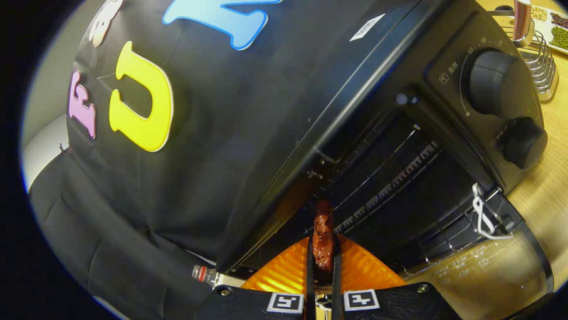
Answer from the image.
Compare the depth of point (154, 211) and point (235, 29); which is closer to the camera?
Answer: point (235, 29)
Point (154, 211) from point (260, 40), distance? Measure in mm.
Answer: 780
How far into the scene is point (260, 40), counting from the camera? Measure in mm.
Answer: 345
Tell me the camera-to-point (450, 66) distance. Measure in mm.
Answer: 49
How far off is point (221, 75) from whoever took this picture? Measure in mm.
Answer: 397
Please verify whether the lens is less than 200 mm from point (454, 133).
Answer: yes
